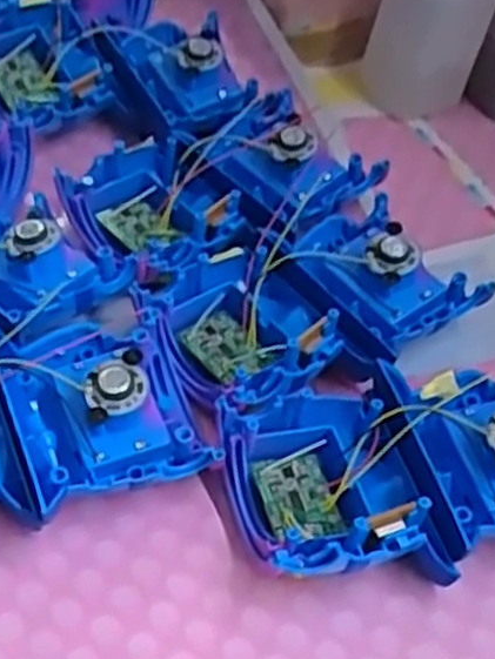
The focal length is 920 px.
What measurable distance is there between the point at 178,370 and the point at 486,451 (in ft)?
0.46

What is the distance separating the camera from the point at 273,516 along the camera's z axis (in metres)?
0.37

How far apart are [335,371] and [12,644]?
0.20m

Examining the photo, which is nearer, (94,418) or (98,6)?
(94,418)

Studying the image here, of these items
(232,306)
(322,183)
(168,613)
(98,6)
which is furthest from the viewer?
(98,6)

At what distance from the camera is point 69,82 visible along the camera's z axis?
1.758ft

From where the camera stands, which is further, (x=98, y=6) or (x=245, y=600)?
(x=98, y=6)

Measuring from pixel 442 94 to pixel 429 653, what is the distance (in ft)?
1.28

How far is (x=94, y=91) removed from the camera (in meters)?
0.54

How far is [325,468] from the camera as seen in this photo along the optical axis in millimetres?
394

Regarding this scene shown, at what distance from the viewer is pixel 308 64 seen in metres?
0.66

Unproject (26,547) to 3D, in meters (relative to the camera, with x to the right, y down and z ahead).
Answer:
(-0.090, 0.089, 0.361)

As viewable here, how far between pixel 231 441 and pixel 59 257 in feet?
0.41

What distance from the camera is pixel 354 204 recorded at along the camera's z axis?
530 millimetres

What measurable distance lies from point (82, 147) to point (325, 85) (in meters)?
0.18

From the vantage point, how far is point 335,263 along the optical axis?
0.47 metres

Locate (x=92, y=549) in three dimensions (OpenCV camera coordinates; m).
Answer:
(-0.063, 0.090, 0.367)

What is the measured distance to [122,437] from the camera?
378mm

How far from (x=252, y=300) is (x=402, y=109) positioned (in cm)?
24.4

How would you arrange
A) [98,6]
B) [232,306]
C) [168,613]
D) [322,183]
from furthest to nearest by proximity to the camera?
[98,6], [322,183], [232,306], [168,613]

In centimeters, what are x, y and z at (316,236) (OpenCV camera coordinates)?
(3.5, -4.6, 49.0)

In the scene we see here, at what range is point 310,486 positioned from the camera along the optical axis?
1.266 ft

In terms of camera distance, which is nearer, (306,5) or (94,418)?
(94,418)
